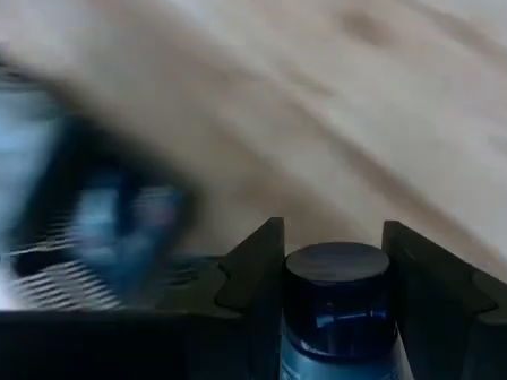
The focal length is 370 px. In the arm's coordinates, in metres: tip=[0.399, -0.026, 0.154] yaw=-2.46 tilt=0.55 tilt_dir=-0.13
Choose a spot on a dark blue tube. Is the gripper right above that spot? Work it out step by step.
Dark blue tube: at (333, 311)
Going straight down, the gripper lands at: (336, 243)
Offset right in the picture ≈ 0.008 m
Offset up in the picture ≈ -0.011 m
Picture right, in the arm's axes = (cos(yaw), sin(yaw)) = (cos(-2.46), sin(-2.46)) = (-0.777, -0.630)
Picture up, in the arm's axes = (-sin(yaw), cos(yaw)) = (0.630, -0.777)
Move = offset right × picture right + offset up × picture up = 0.008 × (-0.777, -0.630) + (-0.011) × (0.630, -0.777) = (-0.013, 0.004) m
Target = tip + move = (0.399, -0.026) + (-0.013, 0.004) = (0.386, -0.022) m
Length of the move = √((-0.013)² + 0.004²) = 0.014 m
Lined up (within 0.02 m)? 0.014 < 0.02, so yes
